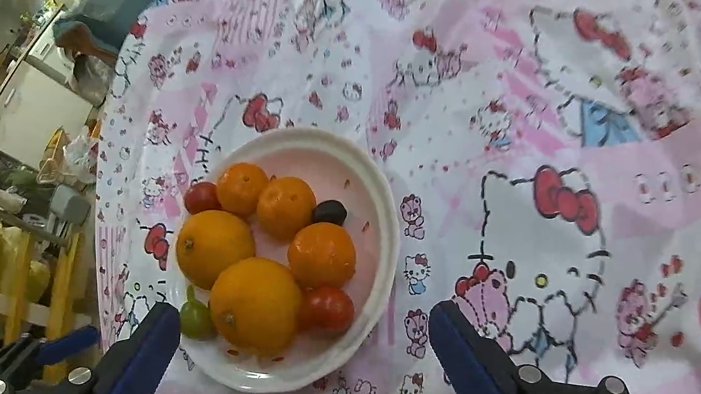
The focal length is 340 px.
Going by the picture, should the green tomato @ [196, 318] be shifted right or left to make it more off-centre?
left

Approaching the red tomato @ [326, 311] to sweep it over to the green tomato @ [196, 318]: come at it from the left or right, in camera terms?
right

